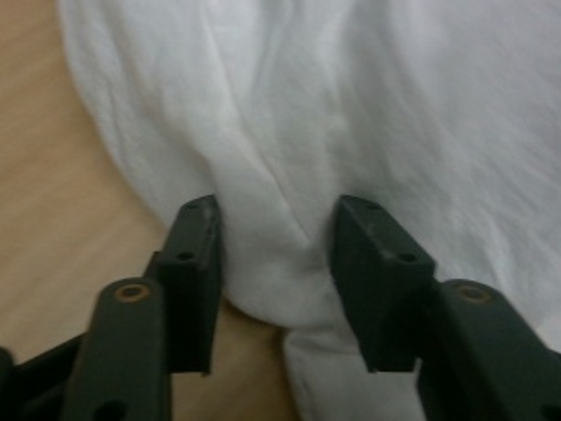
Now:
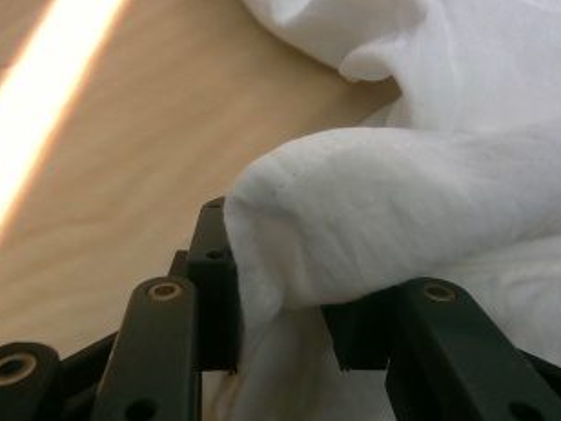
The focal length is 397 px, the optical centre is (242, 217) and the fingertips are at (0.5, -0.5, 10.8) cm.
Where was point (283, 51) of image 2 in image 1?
[128, 201]
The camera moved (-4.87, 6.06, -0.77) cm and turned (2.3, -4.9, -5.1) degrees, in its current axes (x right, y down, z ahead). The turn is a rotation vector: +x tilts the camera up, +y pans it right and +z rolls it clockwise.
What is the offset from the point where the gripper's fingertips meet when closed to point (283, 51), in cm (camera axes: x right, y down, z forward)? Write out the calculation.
Match in image 1: (128, 201)
Lens distortion: small
Corrected for the turn = (128, 201) rotated by (-2.3, 4.9, 5.1) degrees = (165, 209)
Disparity in y = 209 − 51 = 158 px
Pixels from centre = 209 − 217 = -8 px
Depth = (focal length × move down − pixels from centre × move ahead) ÷ disparity = (397 × 6.06 − (-8) × (-0.77)) ÷ 158 = (2405.82 − 6.16) ÷ 158 = 2399.66 ÷ 158 = 15.2 cm
Right of the camera = (x − centre x) × depth ÷ focal length = (283 − 242) × 15.2 ÷ 397 = 1.6 cm
Down from the camera = (y − centre y) × depth ÷ focal length = (51 − 217) × 15.2 ÷ 397 = -6.4 cm
Offset = (right, down, depth) − fingertips = (1.6, -6.4, 15.2) − (0.5, -0.5, 10.8) = (1.1, -5.9, 4.4) cm
Would closing now pinch that exact spot? no
